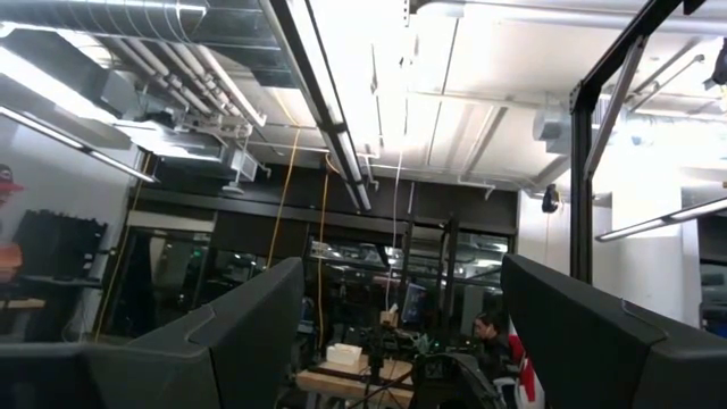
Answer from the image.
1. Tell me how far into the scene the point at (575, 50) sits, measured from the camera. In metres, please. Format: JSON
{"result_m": 2.56}
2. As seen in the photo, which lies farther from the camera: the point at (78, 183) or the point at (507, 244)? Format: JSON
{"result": "point at (507, 244)"}
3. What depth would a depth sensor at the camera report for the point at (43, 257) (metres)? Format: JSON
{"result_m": 2.90}
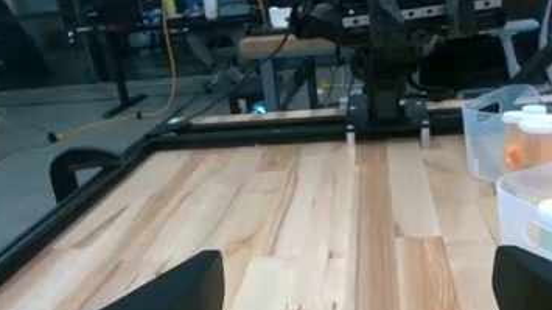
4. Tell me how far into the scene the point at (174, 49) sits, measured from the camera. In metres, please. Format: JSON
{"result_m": 3.68}
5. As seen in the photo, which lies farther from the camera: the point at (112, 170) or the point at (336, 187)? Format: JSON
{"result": "point at (112, 170)"}
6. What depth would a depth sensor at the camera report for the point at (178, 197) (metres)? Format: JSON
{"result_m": 0.61}
